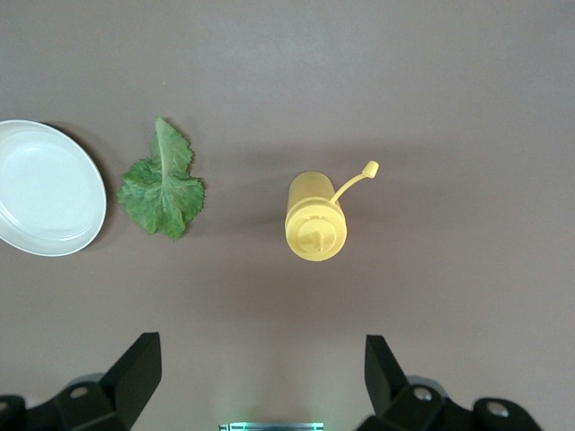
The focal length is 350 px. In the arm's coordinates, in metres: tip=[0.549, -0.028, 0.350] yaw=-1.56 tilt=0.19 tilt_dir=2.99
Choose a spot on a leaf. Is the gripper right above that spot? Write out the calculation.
Leaf: pixel (160, 197)
Where the gripper would land: (287, 186)
Error right in the picture ≈ -0.181 m
Error up in the picture ≈ -0.013 m
Picture right, in the arm's axes = (cos(yaw), sin(yaw)) = (cos(-1.56), sin(-1.56)) = (0.011, -1.000)
Picture up, in the arm's axes = (-sin(yaw), cos(yaw)) = (1.000, 0.011)
Move = error right × picture right + error up × picture up = -0.181 × (0.011, -1.000) + (-0.013) × (1.000, 0.011) = (-0.015, 0.181) m
New position = tip + move = (0.549, -0.028) + (-0.015, 0.181) = (0.534, 0.153) m
Length of the move = √((-0.015)² + 0.181²) = 0.182 m
Lined up (within 0.02 m)? 0.182 ≥ 0.02, so no
